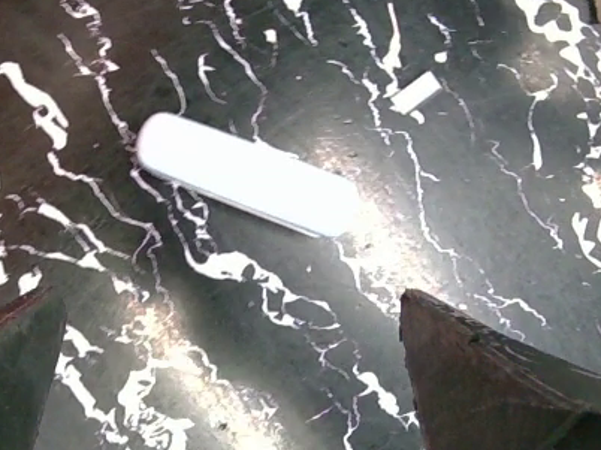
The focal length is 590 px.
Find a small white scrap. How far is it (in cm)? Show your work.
Location: (423, 87)
Opposite edges: (394, 110), (435, 80)
Span in pixels = sqrt((435 - 394)**2 + (110 - 80)**2) = 51 px
Real span ~ 2.7 cm
Distance = focal length * real span / span in pixels = 590 * 2.7 / 51 = 31.2 cm
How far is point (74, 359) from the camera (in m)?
0.31
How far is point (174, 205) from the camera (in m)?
0.30
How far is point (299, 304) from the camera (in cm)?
30.9
